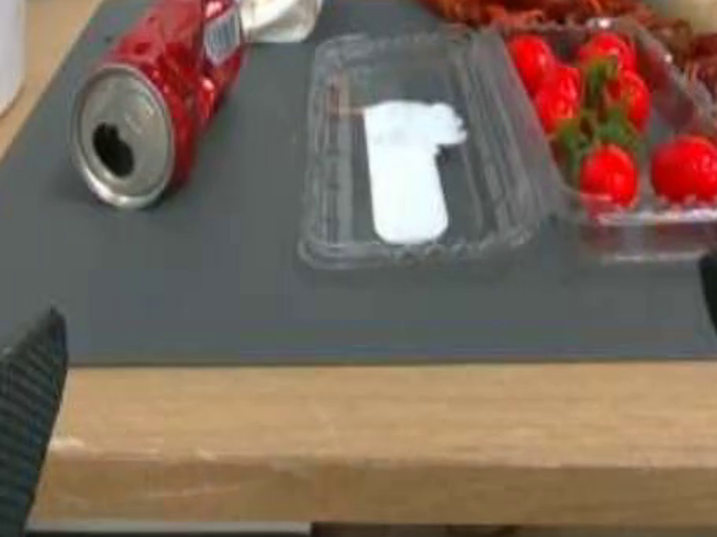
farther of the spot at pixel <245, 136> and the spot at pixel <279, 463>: the spot at pixel <245, 136>
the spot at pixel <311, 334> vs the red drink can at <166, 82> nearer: the spot at pixel <311, 334>
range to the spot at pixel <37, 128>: 17.0 in
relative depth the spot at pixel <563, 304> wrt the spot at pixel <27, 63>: -7.4 in
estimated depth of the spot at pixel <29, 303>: 12.1 in
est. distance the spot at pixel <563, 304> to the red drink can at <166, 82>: 7.7 in
